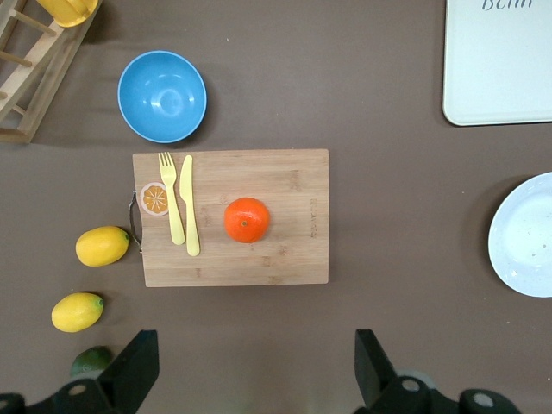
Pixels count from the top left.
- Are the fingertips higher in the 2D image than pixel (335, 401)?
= yes
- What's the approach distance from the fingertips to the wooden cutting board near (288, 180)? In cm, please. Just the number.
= 41.0
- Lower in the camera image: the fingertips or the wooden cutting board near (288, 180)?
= the fingertips
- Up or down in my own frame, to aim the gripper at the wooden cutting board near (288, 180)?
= up
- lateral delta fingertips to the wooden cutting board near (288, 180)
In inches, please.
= 1.0 to the right
